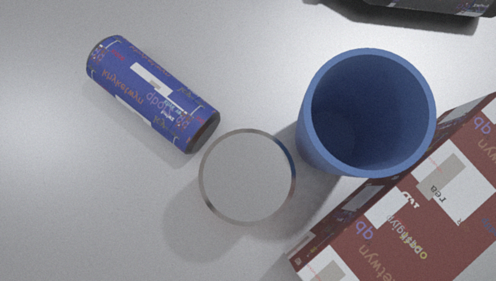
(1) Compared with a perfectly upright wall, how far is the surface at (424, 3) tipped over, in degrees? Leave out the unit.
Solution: 8
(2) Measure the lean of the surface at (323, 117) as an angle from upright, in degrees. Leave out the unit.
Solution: 90
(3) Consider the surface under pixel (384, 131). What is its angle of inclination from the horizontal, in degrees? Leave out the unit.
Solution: 85
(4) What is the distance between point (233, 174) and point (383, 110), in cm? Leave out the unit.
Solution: 14.2
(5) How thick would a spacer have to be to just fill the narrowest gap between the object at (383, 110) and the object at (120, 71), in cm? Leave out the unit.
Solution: 7.4
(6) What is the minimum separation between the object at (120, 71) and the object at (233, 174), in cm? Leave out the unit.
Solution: 2.1
